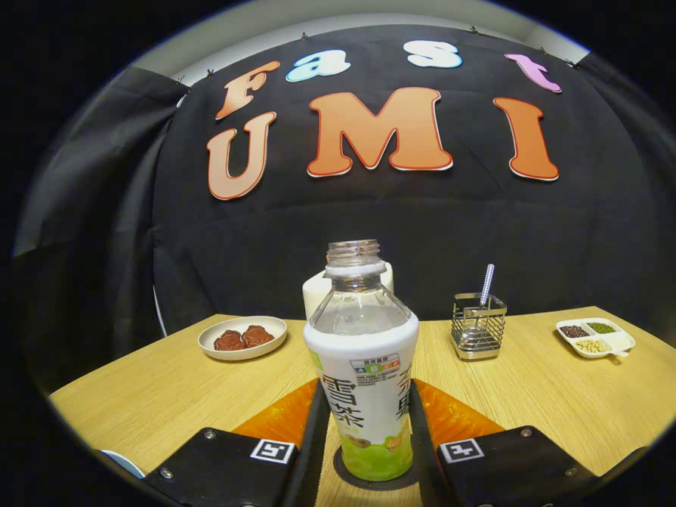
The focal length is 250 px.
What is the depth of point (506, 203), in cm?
46.6
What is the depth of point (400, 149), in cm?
46.9
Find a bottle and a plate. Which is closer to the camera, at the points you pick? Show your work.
Bottle: pixel (361, 326), depth ≈ 9.6 cm
Plate: pixel (274, 326), depth ≈ 49.0 cm
Comparison: 9.6 < 49.0
Closer to the camera: bottle
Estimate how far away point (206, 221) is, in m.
0.599
